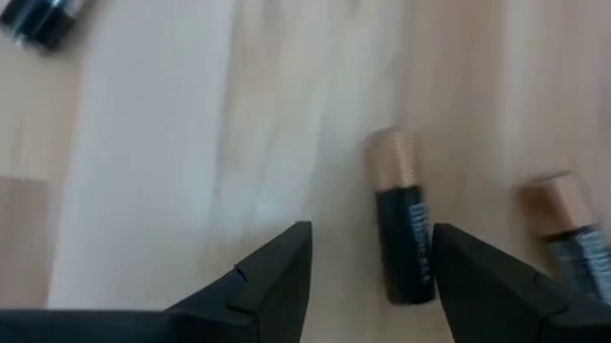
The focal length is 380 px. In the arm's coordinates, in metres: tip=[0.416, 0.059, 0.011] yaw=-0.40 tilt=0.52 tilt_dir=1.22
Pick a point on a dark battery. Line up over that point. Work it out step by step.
Dark battery: at (405, 235)
Spot straight below the gripper: (375, 243)
Gap right in the picture ≈ 0.009 m
Gap up in the picture ≈ 0.003 m
Picture right, in the arm's axes = (cos(yaw), sin(yaw)) = (cos(-0.40), sin(-0.40)) = (0.921, -0.389)
Picture up, in the arm's axes = (-sin(yaw), cos(yaw)) = (0.389, 0.921)
Move = gap right × picture right + gap up × picture up = 0.009 × (0.921, -0.389) + 0.003 × (0.389, 0.921) = (0.009, -0.001) m
Goal = tip + move = (0.416, 0.059) + (0.009, -0.001) = (0.425, 0.058) m
Distance to move = √(0.009² + (-0.001)²) = 0.009 m
Lined up to begin with (within 0.02 m)? 0.009 < 0.02, so yes
